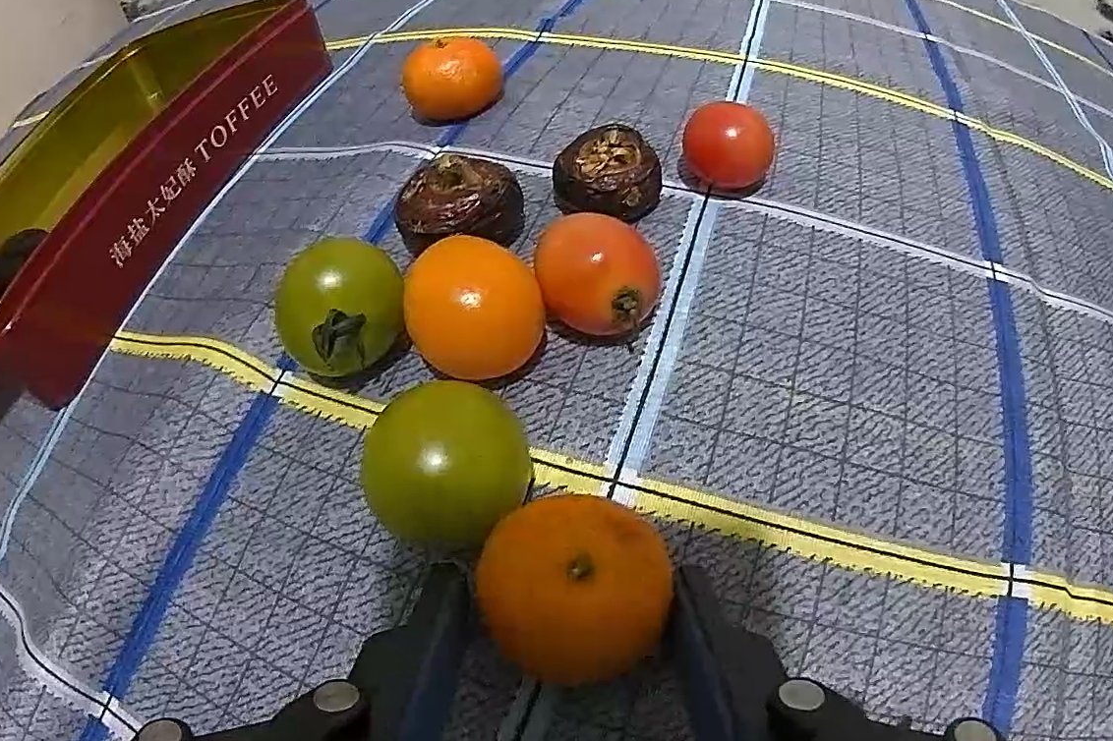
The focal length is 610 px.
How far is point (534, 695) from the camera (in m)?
0.120
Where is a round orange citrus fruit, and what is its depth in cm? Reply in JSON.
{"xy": [573, 590], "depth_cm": 10.2}
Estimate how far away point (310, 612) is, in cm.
13.2
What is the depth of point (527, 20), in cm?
27.8
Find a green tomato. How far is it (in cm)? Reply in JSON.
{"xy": [442, 462], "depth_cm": 11.5}
